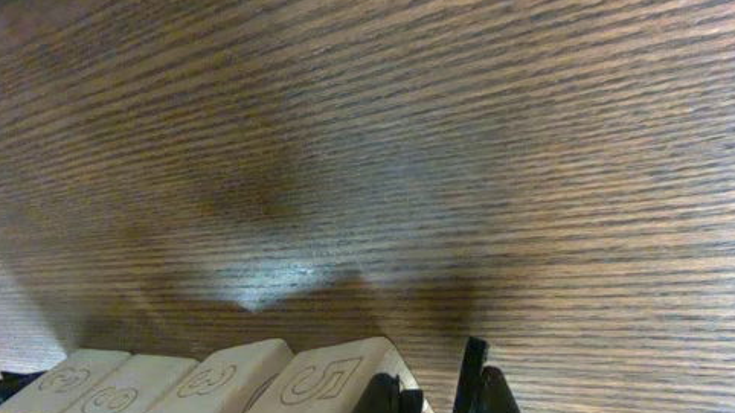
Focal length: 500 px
Which is farther away in this picture, the point at (473, 354) or the point at (55, 400)?
Answer:
the point at (55, 400)
The point at (61, 139) — depth (centimetres)?
Answer:
13.2 centimetres
Please give distance of the point at (616, 86) from the point at (339, 156). (Unit: centimetres)
Answer:
5.0 centimetres
how far away is the point at (616, 86) from the camera in this shot
(Unit: centimetres)
Answer:
7.0 centimetres
Ranking the point at (452, 299) and the point at (272, 340) by distance from the camera, which comes out farther?
Answer:
the point at (272, 340)
Camera distance of the point at (339, 156) (centimetres)?
Answer:
9.7 centimetres
